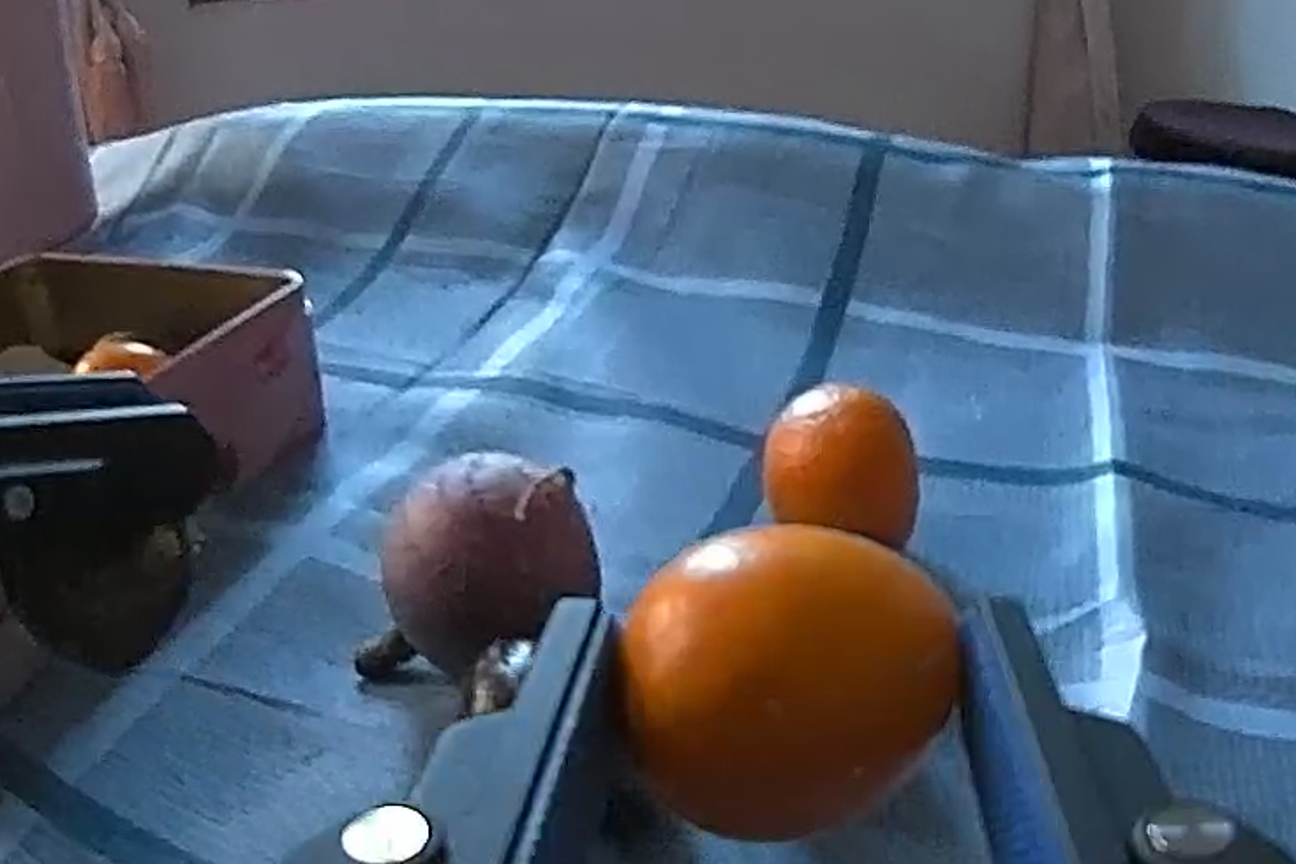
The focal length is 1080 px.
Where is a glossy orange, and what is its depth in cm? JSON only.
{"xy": [790, 677], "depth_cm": 10.2}
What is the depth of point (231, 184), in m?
0.518
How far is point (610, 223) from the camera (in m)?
0.472
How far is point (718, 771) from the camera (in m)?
0.101
